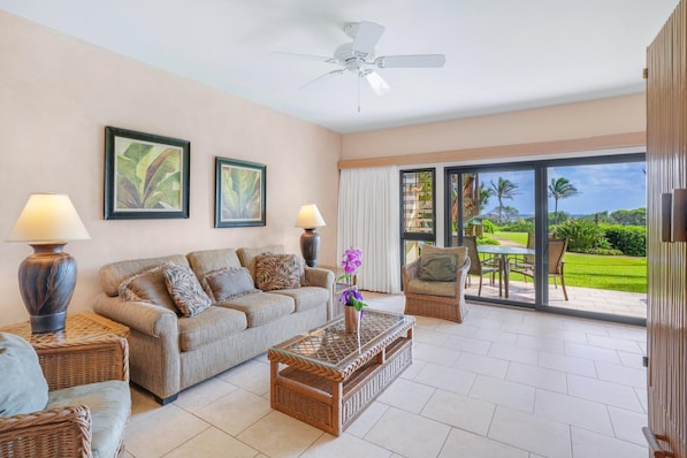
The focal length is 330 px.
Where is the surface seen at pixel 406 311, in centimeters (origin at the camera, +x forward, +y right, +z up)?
(438, 84, -109)

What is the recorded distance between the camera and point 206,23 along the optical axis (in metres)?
2.39

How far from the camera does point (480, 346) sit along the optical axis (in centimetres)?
330

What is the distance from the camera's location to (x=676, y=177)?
1031mm

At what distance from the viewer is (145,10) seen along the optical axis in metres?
2.23

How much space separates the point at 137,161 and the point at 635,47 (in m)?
4.49

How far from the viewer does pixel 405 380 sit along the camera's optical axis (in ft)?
8.67

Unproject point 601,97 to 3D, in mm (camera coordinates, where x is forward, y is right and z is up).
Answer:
(4009, 3111, 1596)

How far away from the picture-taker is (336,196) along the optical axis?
229 inches

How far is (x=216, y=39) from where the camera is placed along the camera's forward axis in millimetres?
2612

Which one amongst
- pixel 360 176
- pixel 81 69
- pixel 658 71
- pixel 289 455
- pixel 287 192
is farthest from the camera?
pixel 360 176

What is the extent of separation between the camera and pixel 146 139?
9.81 feet

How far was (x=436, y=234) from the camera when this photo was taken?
16.8 feet

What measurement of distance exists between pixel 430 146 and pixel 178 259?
3.88 metres

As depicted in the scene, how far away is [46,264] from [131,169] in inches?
46.3

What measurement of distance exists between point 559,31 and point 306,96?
252 centimetres

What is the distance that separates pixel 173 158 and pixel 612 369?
14.6ft

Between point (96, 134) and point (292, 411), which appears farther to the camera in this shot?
point (96, 134)

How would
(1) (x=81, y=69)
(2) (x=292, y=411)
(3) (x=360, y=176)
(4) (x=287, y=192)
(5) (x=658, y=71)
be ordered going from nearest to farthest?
(5) (x=658, y=71), (2) (x=292, y=411), (1) (x=81, y=69), (4) (x=287, y=192), (3) (x=360, y=176)

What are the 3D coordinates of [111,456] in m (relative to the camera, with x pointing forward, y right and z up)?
(1.33, -0.96, -0.94)

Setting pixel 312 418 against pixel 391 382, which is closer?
pixel 312 418

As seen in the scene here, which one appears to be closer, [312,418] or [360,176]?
[312,418]

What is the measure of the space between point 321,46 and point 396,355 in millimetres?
2637
